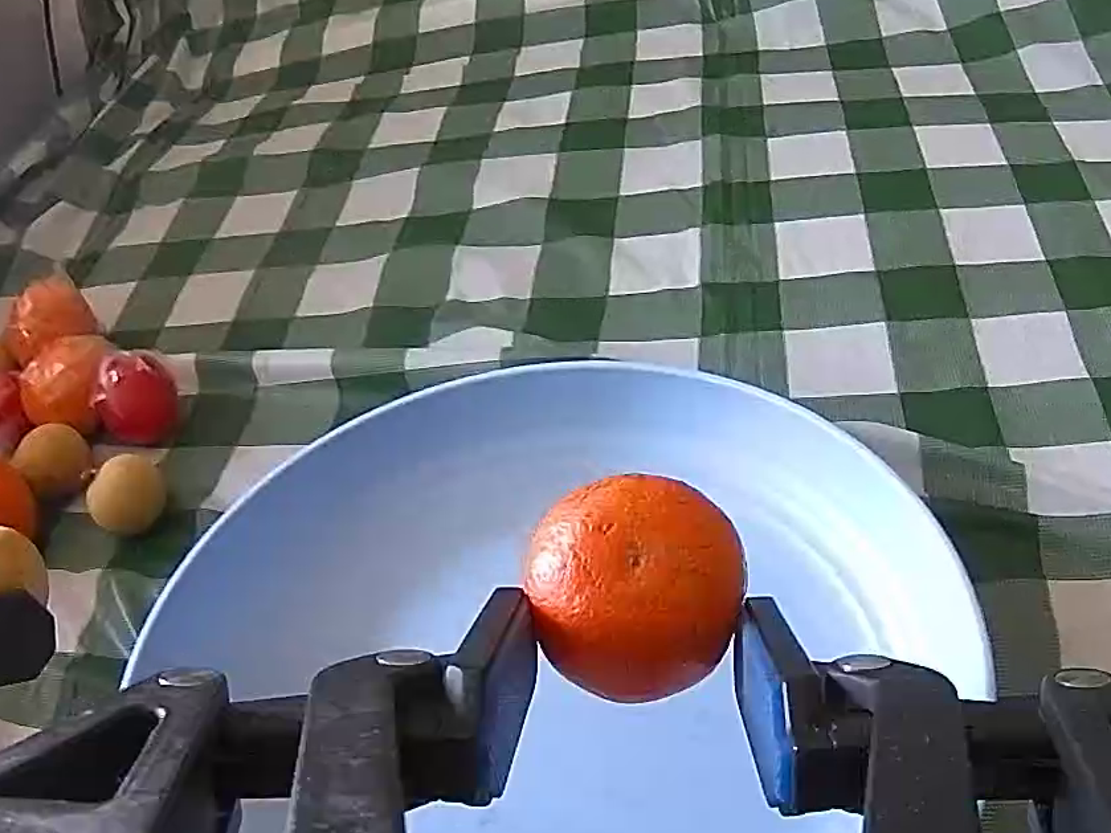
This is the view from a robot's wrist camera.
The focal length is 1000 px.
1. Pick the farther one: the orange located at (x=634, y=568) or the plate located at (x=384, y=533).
The plate.
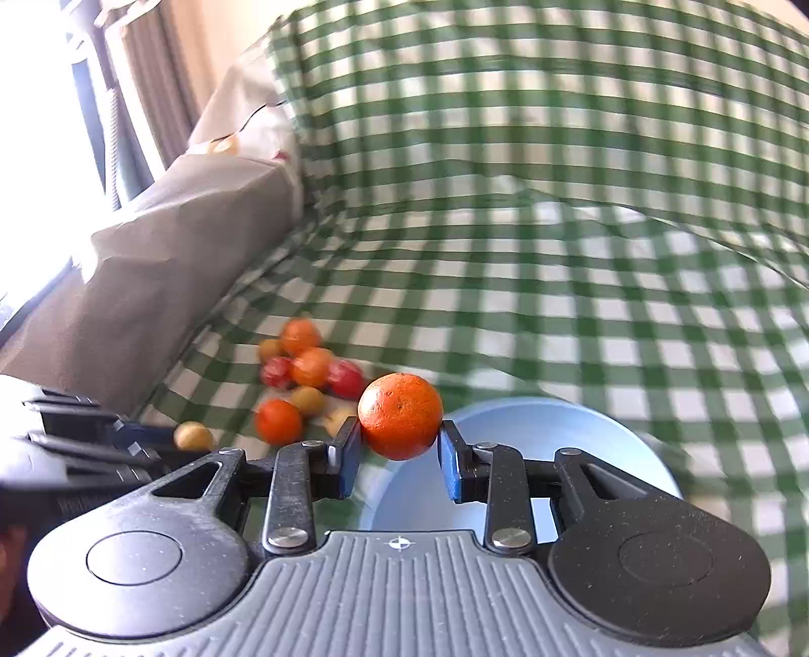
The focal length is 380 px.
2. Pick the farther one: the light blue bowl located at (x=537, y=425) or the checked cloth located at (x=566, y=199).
The checked cloth.
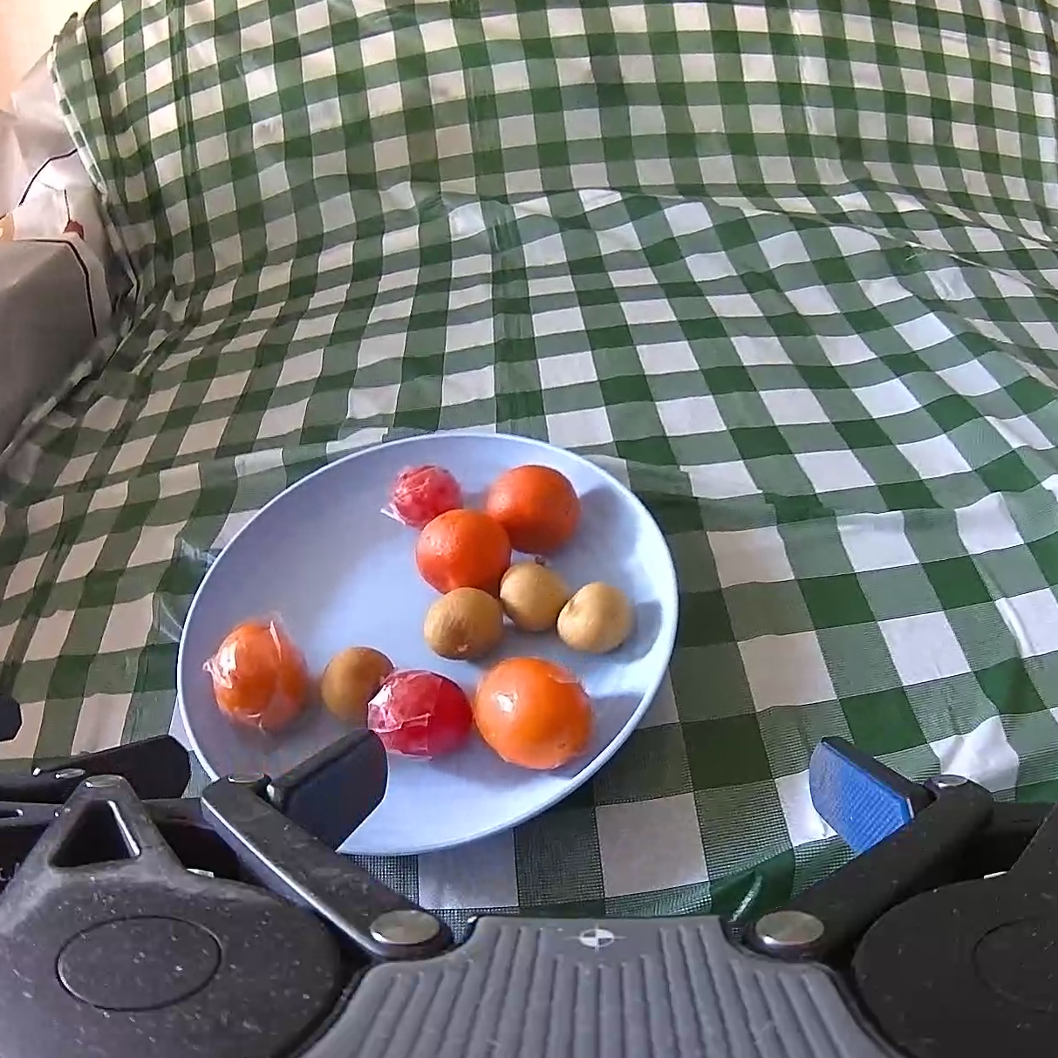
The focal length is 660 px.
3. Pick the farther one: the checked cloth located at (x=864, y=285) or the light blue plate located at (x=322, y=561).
The checked cloth.
